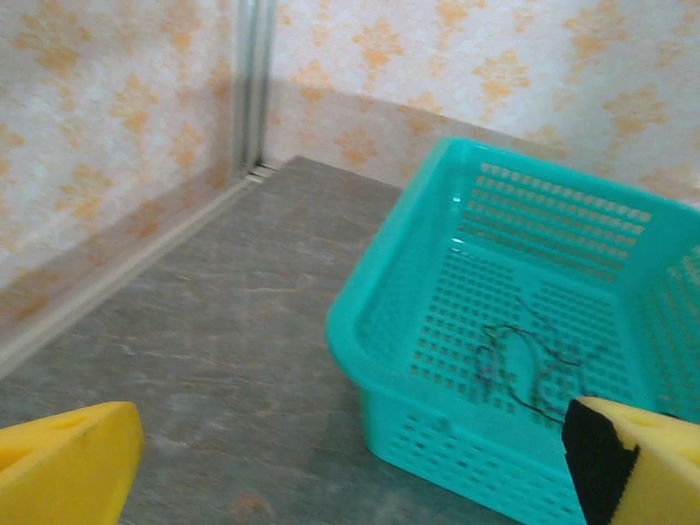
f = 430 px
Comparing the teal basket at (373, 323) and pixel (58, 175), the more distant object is pixel (58, 175).
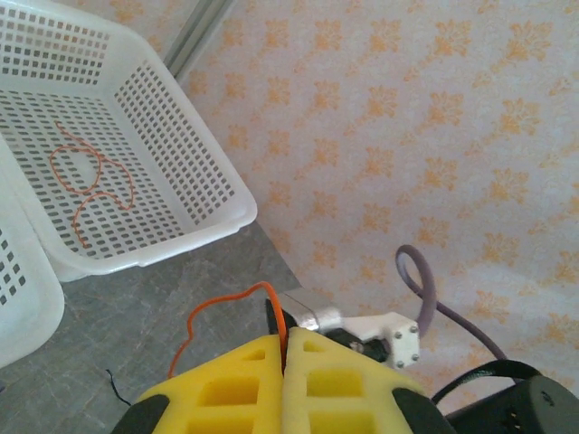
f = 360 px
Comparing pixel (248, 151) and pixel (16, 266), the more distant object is pixel (248, 151).
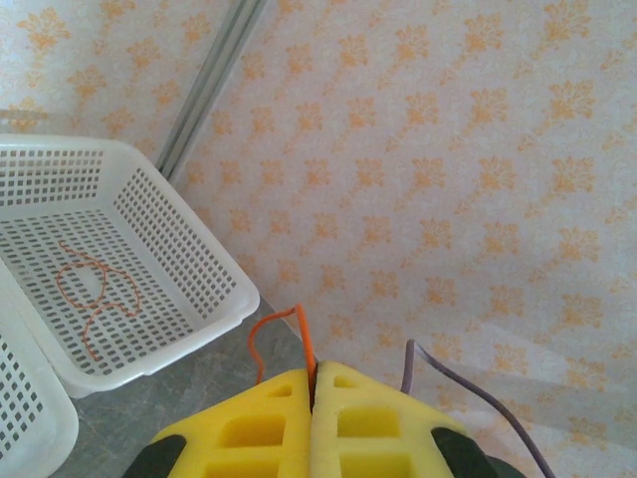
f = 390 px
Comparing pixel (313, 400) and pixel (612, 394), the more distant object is pixel (612, 394).
